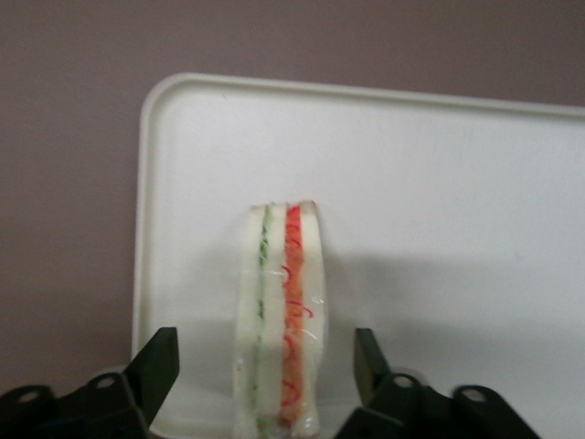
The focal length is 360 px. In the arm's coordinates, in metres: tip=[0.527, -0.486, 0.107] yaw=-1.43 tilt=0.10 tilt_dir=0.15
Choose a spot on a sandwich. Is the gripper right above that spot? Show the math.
Sandwich: pixel (279, 320)
Going straight down, the gripper lands at: (271, 320)
Error right in the image ≈ 0.004 m
Error up in the image ≈ -0.001 m
Image right, in the arm's axes = (cos(yaw), sin(yaw)) = (cos(-1.43), sin(-1.43)) = (0.140, -0.990)
Image up, in the arm's axes = (-sin(yaw), cos(yaw)) = (0.990, 0.140)
Move = error right × image right + error up × image up = 0.004 × (0.140, -0.990) + (-0.001) × (0.990, 0.140) = (0.000, -0.004) m
Target = tip + move = (0.527, -0.486) + (0.000, -0.004) = (0.527, -0.490) m
Distance to move = √(0.000² + (-0.004)²) = 0.004 m
Lined up (within 0.02 m)? 0.004 < 0.02, so yes
